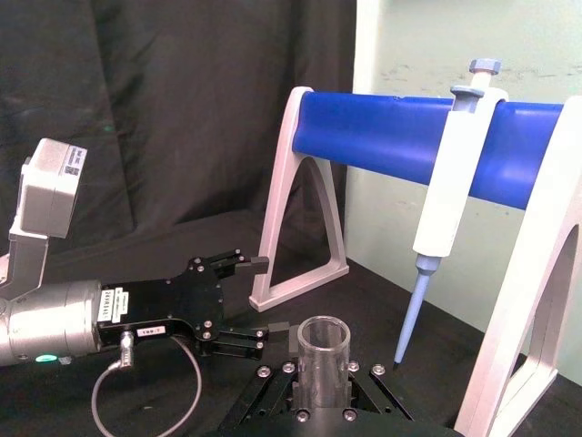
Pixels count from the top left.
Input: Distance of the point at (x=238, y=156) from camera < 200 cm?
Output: Yep.
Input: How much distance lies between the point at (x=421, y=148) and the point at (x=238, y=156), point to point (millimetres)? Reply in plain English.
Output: The 3D distance between the point at (x=421, y=148) and the point at (x=238, y=156) comes to 523 mm.
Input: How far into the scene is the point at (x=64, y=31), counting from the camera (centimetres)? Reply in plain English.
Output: The point at (x=64, y=31) is at a depth of 54.5 cm.
